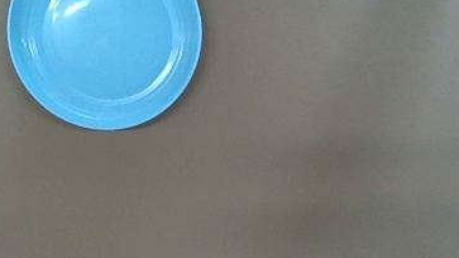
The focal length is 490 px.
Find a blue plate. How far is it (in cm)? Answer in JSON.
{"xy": [104, 22], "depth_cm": 51.6}
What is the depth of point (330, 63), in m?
0.530
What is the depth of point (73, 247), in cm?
56.2
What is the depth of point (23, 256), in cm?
56.4
